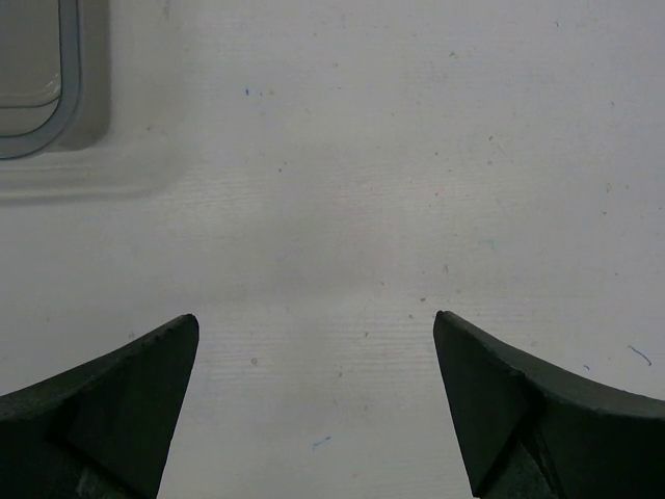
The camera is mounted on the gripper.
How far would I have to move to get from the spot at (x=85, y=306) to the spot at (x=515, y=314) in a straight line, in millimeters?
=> 323 millimeters
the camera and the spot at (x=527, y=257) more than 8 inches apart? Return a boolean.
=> true
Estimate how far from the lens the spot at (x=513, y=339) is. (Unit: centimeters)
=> 31.0 centimeters
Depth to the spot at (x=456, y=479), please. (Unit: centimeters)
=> 30.9 centimeters
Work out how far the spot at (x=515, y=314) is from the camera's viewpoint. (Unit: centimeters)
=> 31.0 centimeters
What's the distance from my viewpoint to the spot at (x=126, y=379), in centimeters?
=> 9.6 centimeters
